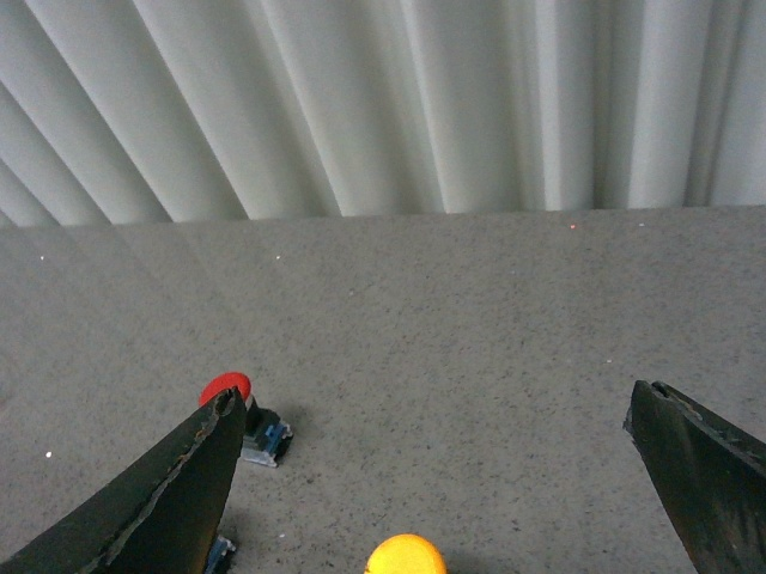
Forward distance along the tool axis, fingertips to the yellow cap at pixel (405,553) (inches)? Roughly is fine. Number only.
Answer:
2
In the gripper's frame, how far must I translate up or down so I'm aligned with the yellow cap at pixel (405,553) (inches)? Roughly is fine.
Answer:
down by 6
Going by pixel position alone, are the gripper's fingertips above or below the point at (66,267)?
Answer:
below
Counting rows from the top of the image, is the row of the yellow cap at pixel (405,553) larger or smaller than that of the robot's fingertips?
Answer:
larger
